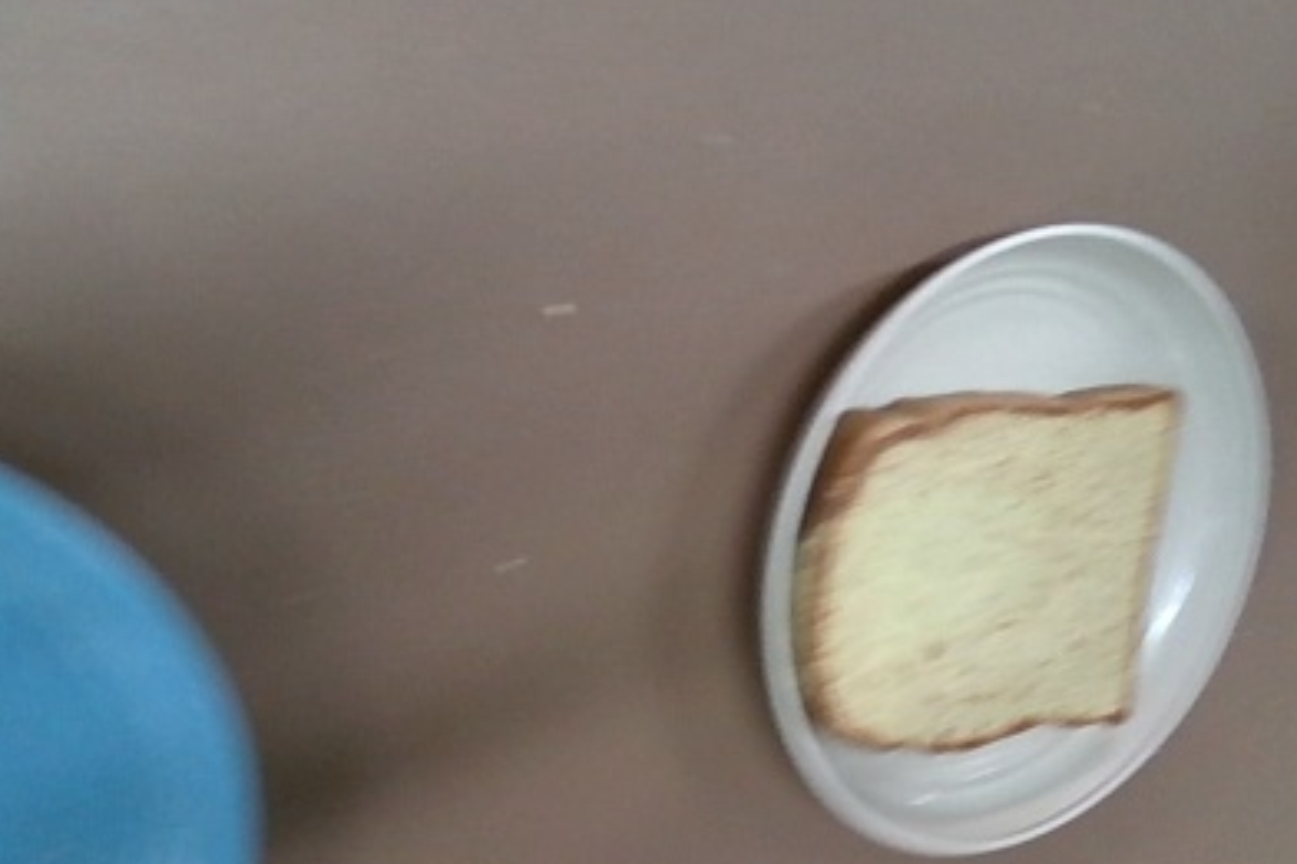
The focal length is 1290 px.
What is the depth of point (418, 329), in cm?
31.0
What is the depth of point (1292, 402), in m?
0.47
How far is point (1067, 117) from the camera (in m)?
0.39
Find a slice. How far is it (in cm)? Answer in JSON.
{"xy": [977, 547], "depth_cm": 39.5}
